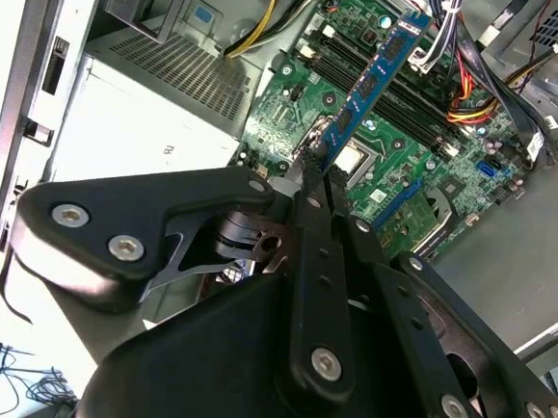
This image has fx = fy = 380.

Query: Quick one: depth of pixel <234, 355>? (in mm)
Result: 65 millimetres
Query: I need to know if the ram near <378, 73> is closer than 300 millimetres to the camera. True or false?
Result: true
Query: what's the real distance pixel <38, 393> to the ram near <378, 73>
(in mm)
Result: 2355 millimetres
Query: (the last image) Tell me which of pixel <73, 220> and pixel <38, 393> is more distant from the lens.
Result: pixel <38, 393>
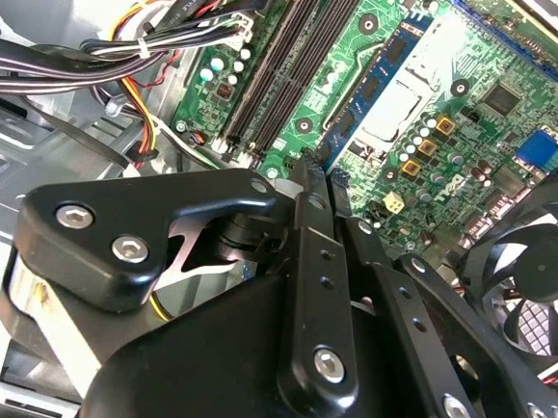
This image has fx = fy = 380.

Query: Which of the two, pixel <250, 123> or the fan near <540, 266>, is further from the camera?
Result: pixel <250, 123>
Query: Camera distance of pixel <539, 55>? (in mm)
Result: 205 millimetres
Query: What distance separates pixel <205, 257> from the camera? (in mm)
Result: 109 millimetres
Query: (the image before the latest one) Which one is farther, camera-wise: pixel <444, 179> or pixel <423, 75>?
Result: pixel <444, 179>
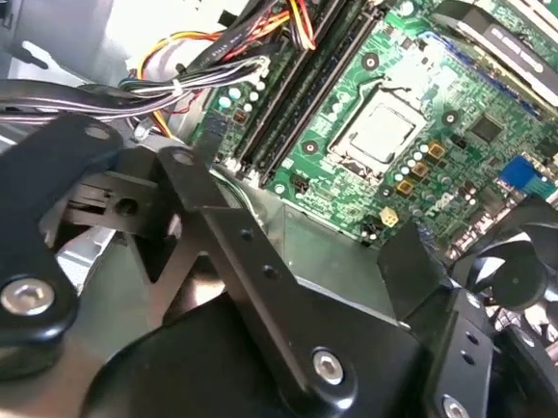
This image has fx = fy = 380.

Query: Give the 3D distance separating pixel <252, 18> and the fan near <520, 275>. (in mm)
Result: 218 millimetres
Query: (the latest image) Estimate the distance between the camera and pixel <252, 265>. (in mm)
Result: 76 millimetres
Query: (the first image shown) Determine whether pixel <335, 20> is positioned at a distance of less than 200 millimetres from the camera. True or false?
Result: false
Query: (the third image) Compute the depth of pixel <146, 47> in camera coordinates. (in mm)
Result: 274 millimetres
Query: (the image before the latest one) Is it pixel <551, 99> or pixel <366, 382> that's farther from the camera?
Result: pixel <551, 99>
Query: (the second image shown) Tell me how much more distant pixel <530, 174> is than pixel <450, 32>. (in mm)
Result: 38 millimetres
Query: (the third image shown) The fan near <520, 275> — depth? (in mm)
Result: 234 millimetres
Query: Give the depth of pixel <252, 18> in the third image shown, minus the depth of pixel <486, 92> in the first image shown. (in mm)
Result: -96 millimetres
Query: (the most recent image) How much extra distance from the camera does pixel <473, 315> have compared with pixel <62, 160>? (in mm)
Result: 25 millimetres
